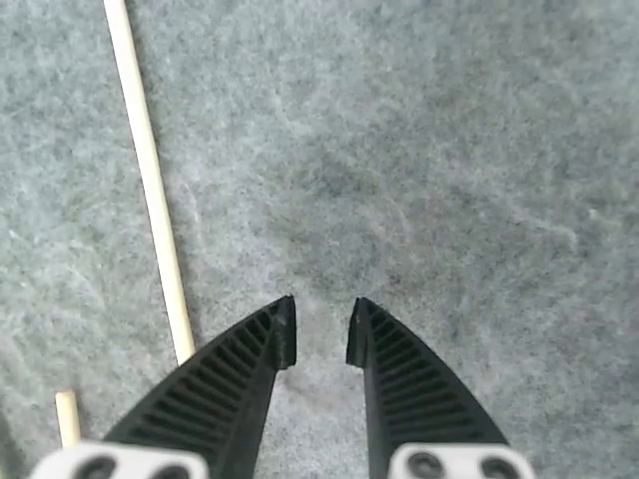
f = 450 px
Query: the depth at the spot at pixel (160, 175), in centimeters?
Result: 14.5 cm
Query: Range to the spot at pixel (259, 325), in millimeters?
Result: 112 mm
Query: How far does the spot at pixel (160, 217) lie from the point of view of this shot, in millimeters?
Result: 146 mm
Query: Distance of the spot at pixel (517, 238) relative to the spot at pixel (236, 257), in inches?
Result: 3.3 in
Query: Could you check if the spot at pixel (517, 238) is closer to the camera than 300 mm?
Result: Yep
